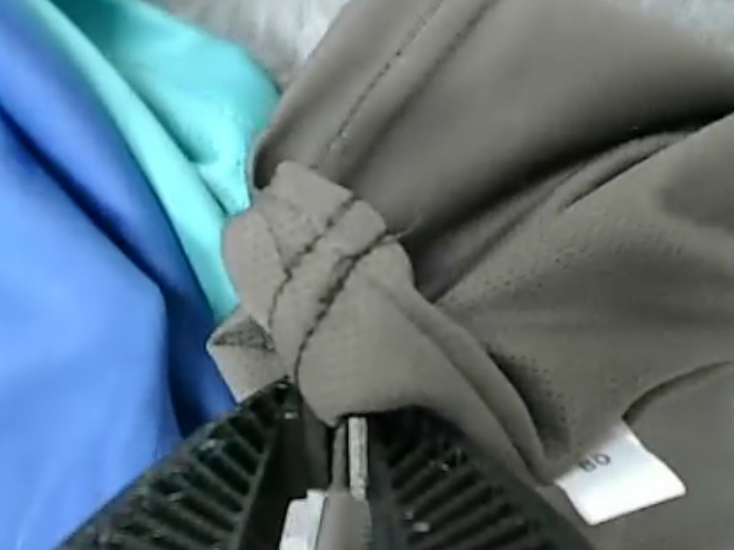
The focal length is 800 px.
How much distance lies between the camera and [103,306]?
0.120 m

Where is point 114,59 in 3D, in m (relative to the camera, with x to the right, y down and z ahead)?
(-0.042, -0.036, 0.133)

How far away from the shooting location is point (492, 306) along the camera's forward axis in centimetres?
13.3

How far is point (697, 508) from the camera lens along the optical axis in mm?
153

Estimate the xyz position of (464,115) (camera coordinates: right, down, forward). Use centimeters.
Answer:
(1.6, -2.6, 13.1)

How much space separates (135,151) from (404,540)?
7.0 cm

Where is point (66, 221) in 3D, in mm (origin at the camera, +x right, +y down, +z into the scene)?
(-44, -8, 117)

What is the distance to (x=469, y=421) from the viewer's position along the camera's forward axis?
124 mm

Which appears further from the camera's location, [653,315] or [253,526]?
[653,315]

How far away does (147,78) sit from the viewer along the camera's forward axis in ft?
0.435

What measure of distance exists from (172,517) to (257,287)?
38mm

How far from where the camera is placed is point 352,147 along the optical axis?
0.130 meters

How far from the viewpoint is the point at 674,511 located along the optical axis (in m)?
0.153

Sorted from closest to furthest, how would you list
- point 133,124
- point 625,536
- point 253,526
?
point 253,526 → point 133,124 → point 625,536

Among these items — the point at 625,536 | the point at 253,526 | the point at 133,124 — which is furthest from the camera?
the point at 625,536

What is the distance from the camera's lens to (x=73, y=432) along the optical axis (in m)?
0.131

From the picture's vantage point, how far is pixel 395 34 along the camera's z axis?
12.6 centimetres

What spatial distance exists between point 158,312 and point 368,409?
1.40 inches

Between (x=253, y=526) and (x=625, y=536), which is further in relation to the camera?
(x=625, y=536)

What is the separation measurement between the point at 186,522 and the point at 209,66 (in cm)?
7.6

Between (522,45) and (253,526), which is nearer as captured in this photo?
(253,526)

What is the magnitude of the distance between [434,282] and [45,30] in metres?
0.071

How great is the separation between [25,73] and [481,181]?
7.1cm
